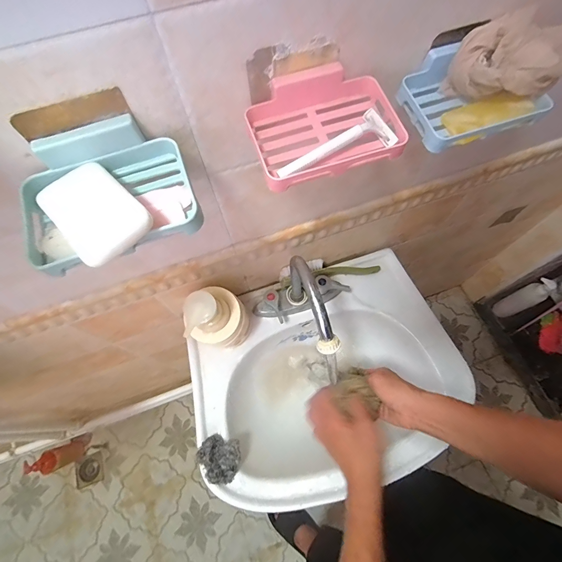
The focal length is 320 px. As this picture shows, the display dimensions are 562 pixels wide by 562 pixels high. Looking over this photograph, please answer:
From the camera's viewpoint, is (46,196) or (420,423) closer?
(46,196)

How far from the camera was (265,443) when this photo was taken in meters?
0.615

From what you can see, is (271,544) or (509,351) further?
(509,351)

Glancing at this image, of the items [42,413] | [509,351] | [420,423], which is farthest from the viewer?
[509,351]

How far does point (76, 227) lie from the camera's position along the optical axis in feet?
0.736

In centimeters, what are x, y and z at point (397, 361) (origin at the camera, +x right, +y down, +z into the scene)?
(23.2, 16.0, 63.1)

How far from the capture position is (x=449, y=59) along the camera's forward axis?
0.947ft

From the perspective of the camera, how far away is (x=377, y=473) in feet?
1.260

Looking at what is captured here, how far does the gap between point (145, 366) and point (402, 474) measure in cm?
64.4

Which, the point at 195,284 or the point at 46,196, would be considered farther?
the point at 195,284

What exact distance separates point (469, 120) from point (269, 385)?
0.555 metres

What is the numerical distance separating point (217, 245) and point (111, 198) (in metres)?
0.227

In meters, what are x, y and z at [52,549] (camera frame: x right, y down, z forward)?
(-0.764, 0.895, 1.062)

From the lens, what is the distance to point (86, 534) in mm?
1088

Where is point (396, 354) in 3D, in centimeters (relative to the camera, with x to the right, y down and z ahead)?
(22.9, 14.5, 62.9)

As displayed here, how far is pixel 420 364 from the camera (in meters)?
0.596

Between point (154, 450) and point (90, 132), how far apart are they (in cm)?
124.1

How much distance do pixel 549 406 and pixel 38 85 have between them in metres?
1.556

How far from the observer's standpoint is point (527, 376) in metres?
1.173

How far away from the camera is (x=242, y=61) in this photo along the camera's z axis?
0.800 ft

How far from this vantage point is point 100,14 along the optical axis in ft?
0.635

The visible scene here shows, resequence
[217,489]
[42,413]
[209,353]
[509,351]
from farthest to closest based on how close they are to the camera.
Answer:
[509,351]
[42,413]
[209,353]
[217,489]

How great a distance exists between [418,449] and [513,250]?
2.860ft
